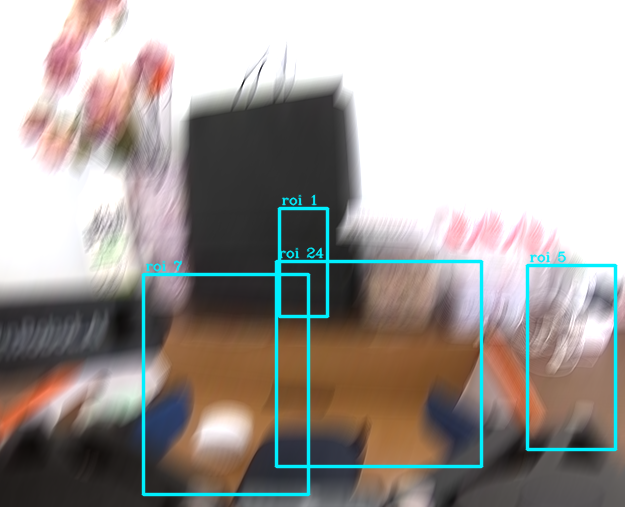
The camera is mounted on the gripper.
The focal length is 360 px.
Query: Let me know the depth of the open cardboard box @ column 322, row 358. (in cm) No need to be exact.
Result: The camera is separated from the open cardboard box @ column 322, row 358 by 29 centimeters.
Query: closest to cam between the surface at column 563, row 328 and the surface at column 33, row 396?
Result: Looking at the surface at column 563, row 328 and the surface at column 33, row 396, what sits nearer the lens is the surface at column 33, row 396.
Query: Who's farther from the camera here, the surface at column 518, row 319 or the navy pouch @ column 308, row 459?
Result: Between the surface at column 518, row 319 and the navy pouch @ column 308, row 459, the more distant from the lens is the surface at column 518, row 319.
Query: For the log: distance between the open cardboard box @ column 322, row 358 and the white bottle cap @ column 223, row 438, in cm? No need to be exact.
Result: The direct distance between the open cardboard box @ column 322, row 358 and the white bottle cap @ column 223, row 438 works out to 11 centimeters.
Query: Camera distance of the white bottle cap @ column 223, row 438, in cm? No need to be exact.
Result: The white bottle cap @ column 223, row 438 sits 21 centimeters from the camera.
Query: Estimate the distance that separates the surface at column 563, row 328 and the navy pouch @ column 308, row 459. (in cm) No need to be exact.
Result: The Euclidean distance from the surface at column 563, row 328 to the navy pouch @ column 308, row 459 measures 39 centimeters.
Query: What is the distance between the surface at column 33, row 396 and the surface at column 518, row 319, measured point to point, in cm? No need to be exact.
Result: The segment joining the surface at column 33, row 396 and the surface at column 518, row 319 has a length of 54 centimeters.
